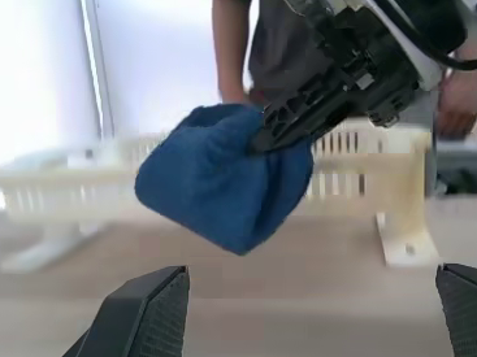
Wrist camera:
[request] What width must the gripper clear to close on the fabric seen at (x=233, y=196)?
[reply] 8.5 cm
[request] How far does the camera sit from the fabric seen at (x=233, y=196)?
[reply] 30.7 cm
